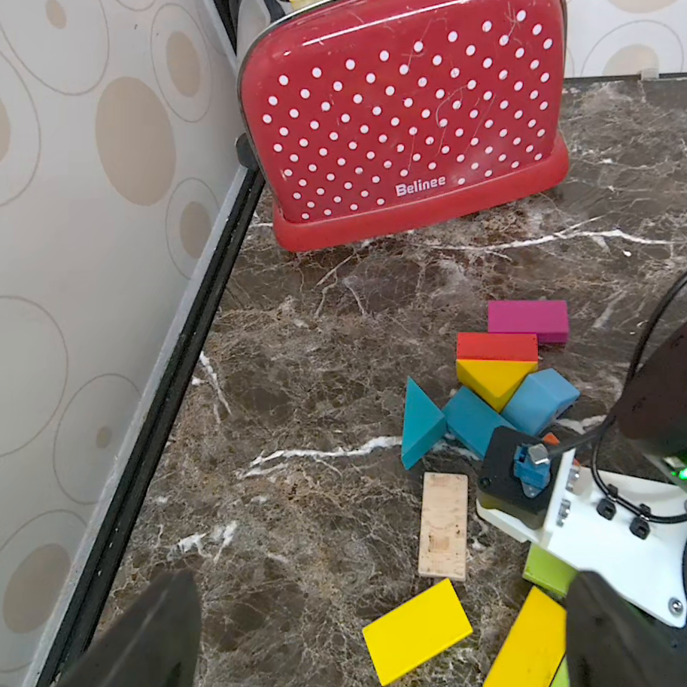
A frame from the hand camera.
| the lone yellow block seen at x=415, y=632 max extent | 2.4 inches |
| measured depth of the lone yellow block seen at x=415, y=632 | 11.7 inches |
| the bare-wood block seen at x=444, y=525 distance to camera | 12.8 inches |
